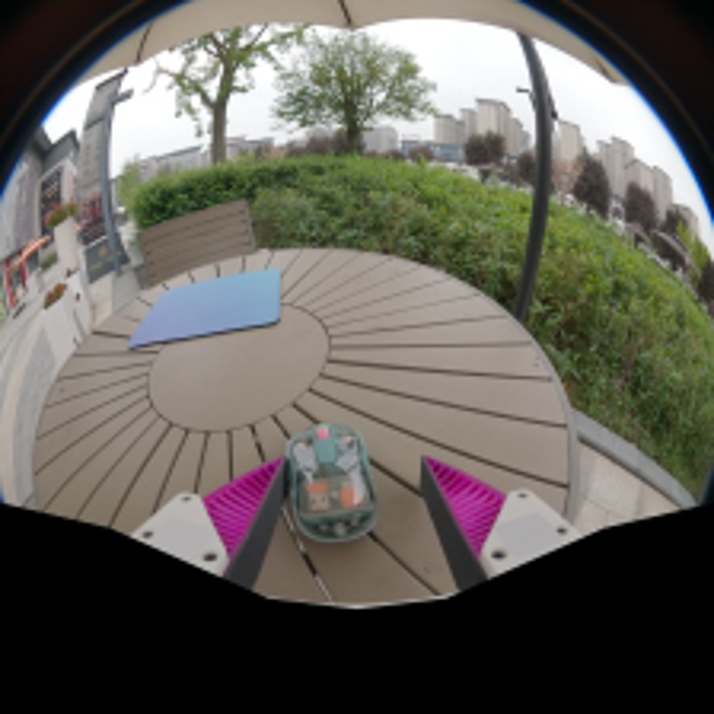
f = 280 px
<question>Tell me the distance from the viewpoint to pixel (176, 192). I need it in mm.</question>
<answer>About 2275 mm from the camera.</answer>
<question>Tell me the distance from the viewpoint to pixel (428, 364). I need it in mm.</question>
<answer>About 304 mm from the camera.</answer>
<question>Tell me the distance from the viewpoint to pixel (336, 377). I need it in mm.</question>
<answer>About 290 mm from the camera.</answer>
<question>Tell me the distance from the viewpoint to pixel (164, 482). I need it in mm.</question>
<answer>About 180 mm from the camera.</answer>
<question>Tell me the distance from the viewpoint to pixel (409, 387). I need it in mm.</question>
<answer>About 278 mm from the camera.</answer>
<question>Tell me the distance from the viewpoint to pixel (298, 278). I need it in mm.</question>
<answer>About 485 mm from the camera.</answer>
